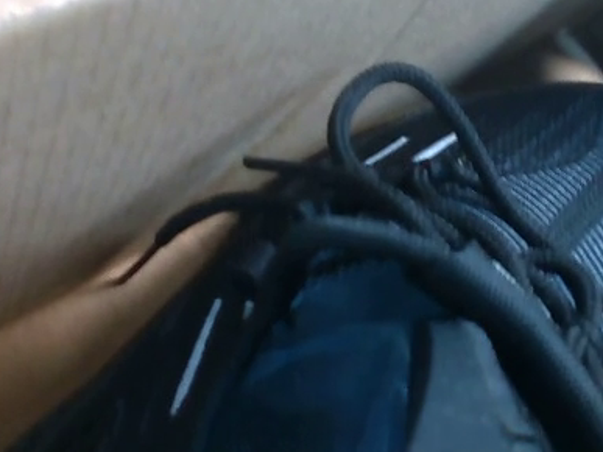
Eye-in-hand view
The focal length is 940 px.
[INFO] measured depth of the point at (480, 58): 28cm
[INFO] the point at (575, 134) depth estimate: 24cm
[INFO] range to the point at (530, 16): 27cm
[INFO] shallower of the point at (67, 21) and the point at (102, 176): the point at (67, 21)
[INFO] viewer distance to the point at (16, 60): 11cm
